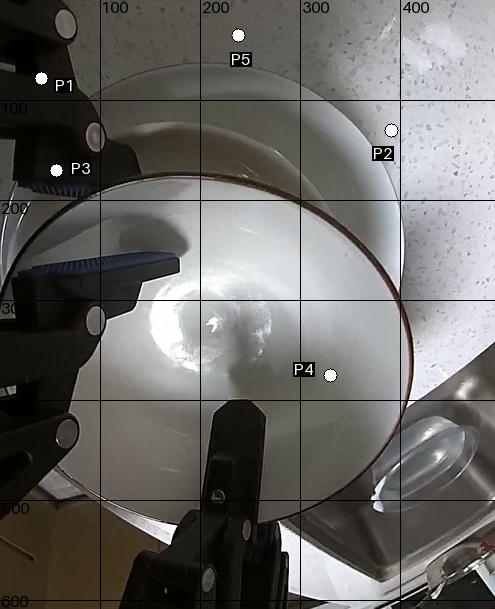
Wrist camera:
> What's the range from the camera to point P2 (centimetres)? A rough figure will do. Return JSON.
{"result_cm": 14}
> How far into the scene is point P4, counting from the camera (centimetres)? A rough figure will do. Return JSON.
{"result_cm": 12}
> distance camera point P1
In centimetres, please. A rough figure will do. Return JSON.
{"result_cm": 6}
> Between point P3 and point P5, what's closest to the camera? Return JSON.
{"result": "point P3"}
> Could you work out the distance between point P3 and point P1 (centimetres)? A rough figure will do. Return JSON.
{"result_cm": 2}
